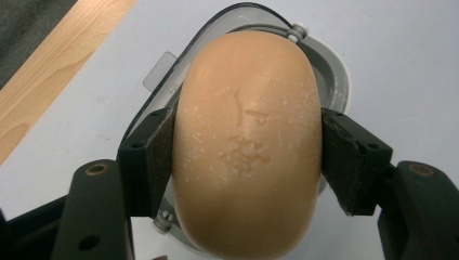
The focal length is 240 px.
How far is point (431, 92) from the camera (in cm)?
16.3
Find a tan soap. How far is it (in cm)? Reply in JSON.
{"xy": [247, 151], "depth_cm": 7.6}
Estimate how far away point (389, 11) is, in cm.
17.0
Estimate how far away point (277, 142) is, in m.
0.078
